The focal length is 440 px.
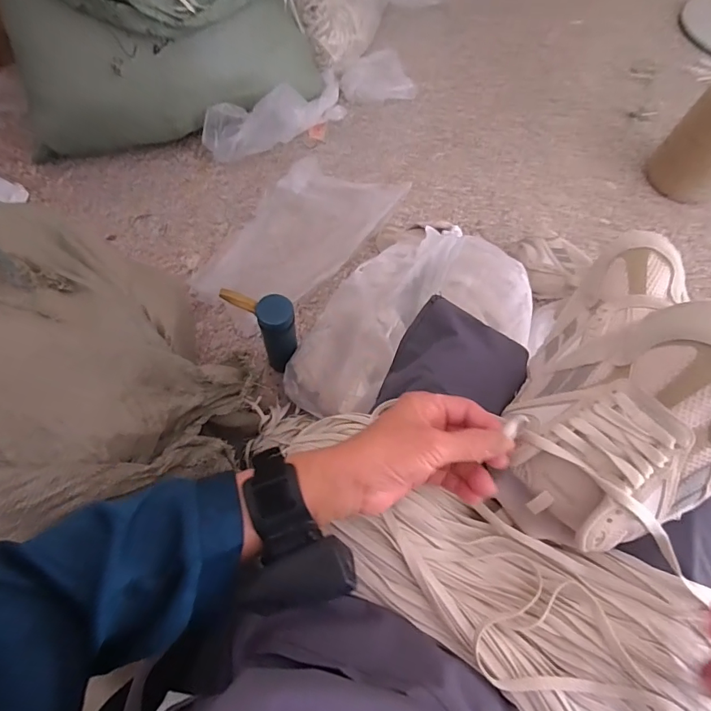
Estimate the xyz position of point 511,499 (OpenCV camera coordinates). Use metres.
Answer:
(0.130, 0.121, 0.367)

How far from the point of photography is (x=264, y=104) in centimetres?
100.7

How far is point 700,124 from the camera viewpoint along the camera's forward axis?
1.036m

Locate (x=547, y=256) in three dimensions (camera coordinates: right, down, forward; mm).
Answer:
(417, -214, 952)

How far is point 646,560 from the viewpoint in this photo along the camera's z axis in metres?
0.345

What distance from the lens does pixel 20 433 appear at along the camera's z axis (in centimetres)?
43.3

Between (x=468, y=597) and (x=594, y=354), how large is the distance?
21.0 cm

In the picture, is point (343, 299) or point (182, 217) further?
point (182, 217)

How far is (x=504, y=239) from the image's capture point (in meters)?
1.076

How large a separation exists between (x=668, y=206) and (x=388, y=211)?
740 millimetres

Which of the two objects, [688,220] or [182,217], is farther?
[688,220]

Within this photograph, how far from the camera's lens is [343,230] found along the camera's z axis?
41.14 inches

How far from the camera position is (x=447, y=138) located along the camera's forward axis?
3.973ft

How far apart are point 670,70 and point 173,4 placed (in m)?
1.445

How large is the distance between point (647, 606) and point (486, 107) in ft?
4.302

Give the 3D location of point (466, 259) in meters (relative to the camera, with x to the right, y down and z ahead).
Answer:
(0.192, -0.166, 0.759)

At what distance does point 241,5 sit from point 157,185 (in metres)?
0.422

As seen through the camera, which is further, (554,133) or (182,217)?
(554,133)

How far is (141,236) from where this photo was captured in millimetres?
1004

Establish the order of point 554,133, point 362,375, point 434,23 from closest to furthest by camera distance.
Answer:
1. point 362,375
2. point 554,133
3. point 434,23

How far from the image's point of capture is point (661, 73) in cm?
136.6

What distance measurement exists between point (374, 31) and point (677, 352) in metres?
1.365

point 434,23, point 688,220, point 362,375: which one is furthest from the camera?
point 434,23
